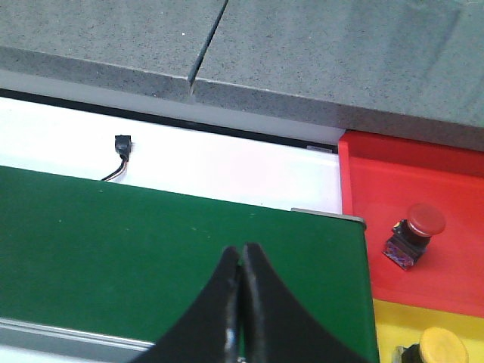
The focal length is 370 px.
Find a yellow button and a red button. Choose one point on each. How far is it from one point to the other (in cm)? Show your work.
Yellow button: pixel (441, 347), depth ≈ 29.9 cm
Red button: pixel (426, 219), depth ≈ 38.4 cm
Gap in the image plane ≈ 9.6 cm
Depth gap = 38.4 − 29.9 = 8.5 cm
Total distance = √(gap in the image plane² + depth gap²) = √(9.6² + 8.5²) = 12.8 cm
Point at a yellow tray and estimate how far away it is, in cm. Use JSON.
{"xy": [401, 323], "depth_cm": 38.0}
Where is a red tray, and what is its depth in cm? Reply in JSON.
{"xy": [390, 174], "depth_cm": 53.2}
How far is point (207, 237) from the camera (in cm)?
35.6
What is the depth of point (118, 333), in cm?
29.2
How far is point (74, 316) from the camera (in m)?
0.297
